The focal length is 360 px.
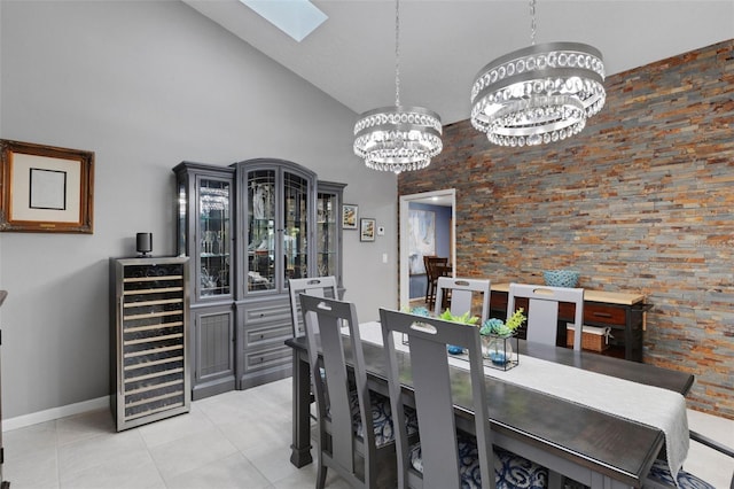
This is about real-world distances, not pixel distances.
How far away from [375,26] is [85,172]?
280cm

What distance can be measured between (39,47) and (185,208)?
1.56m

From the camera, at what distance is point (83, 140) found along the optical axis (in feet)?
9.57

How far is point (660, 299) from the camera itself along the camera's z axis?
3.07 m

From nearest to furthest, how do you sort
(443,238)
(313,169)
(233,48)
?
(233,48)
(313,169)
(443,238)

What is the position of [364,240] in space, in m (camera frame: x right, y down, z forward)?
(-0.04, -0.06, 4.88)

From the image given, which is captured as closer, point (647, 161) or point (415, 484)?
point (415, 484)

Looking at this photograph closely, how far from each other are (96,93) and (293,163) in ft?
5.59

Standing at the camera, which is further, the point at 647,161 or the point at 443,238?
the point at 443,238

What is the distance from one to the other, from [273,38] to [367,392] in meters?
3.59

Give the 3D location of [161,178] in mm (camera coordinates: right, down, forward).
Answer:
(-1902, -609, 3289)

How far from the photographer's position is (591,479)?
107cm

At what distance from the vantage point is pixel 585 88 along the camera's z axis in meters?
1.54

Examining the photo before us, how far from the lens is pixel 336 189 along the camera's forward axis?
421cm

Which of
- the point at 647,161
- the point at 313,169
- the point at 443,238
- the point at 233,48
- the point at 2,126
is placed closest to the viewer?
the point at 2,126

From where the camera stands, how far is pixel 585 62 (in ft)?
4.85

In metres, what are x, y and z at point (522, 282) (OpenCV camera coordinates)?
(1.72, 0.43, 3.94)

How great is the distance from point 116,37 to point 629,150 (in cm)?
462

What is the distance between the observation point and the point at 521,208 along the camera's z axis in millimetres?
3992

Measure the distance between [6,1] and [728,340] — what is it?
6.07 metres

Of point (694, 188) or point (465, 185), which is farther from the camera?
point (465, 185)

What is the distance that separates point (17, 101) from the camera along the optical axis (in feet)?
8.77

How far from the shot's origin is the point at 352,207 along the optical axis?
4762mm
